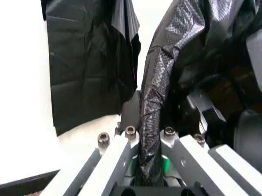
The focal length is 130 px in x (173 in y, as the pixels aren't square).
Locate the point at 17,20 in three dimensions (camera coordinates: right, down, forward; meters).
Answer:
(-0.257, -0.132, 0.296)

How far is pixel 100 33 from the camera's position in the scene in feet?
1.152

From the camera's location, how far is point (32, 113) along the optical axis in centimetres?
37.2

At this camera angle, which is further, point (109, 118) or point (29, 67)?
point (109, 118)

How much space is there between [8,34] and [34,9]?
7.1 cm

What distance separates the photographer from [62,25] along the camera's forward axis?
0.303m

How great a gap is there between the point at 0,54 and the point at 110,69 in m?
0.262

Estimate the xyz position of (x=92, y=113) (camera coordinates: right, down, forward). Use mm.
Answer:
(-125, 35, 429)

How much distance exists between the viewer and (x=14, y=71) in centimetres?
32.2

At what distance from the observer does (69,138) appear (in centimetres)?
45.1

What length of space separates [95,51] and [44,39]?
0.127m

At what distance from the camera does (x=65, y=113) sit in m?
0.372

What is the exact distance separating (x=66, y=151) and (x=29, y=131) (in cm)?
12.6

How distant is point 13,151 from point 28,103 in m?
0.122

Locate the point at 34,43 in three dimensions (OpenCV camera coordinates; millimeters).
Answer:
(-239, -103, 323)

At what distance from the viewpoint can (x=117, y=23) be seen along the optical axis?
1.032ft

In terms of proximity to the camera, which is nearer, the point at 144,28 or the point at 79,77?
the point at 79,77

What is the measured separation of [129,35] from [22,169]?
44.6 centimetres

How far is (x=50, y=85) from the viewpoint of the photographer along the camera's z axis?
33.5cm

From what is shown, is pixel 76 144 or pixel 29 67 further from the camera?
pixel 76 144

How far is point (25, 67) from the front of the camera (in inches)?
13.01
